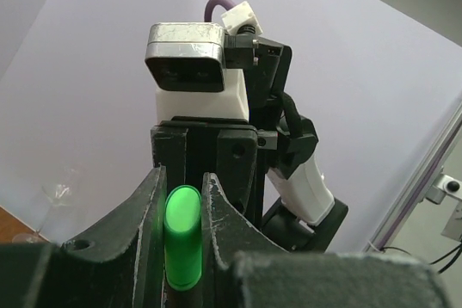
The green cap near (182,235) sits 3.7 cm from the gripper's fingertips.
